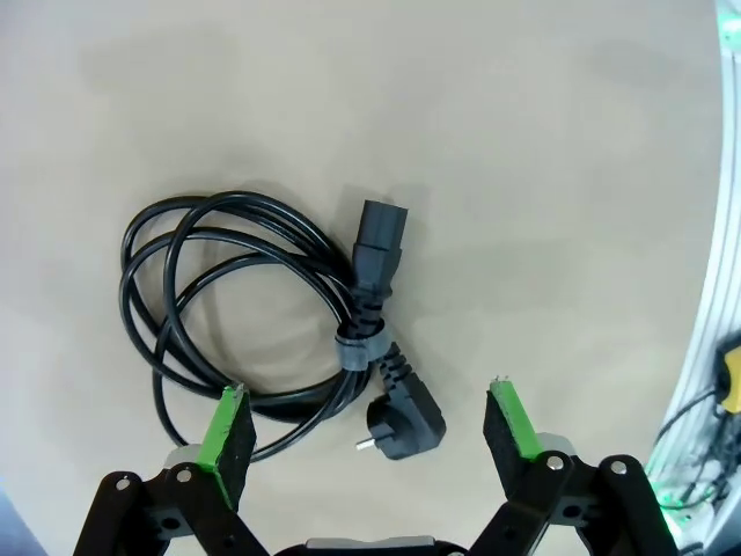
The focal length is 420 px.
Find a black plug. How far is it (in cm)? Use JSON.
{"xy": [405, 419], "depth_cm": 20.4}
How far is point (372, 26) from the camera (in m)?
0.167
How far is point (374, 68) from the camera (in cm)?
17.4
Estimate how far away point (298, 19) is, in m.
0.164
